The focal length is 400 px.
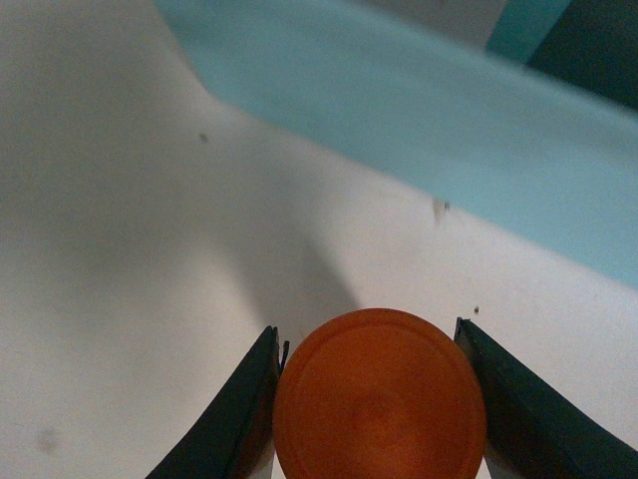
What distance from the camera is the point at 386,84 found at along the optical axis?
5.11 inches

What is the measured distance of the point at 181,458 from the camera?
0.203 feet

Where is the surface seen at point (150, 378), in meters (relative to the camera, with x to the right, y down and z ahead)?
(-0.078, 0.061, 0.180)

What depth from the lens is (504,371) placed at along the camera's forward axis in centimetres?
7.5

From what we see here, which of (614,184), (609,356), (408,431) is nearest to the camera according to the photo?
(408,431)

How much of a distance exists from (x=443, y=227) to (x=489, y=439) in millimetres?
134

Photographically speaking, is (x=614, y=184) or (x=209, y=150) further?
(x=209, y=150)

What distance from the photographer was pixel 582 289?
0.628ft

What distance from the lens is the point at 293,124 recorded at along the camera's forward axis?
0.635ft

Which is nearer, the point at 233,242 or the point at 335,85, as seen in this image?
the point at 335,85

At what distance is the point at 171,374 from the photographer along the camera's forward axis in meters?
0.181

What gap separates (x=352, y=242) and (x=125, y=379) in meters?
0.124

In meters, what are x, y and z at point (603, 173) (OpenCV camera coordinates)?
(0.088, -0.022, 0.122)

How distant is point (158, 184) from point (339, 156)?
9.5 cm

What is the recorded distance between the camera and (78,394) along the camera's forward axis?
17.9 centimetres

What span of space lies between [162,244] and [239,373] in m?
0.138

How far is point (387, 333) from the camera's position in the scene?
8.0cm
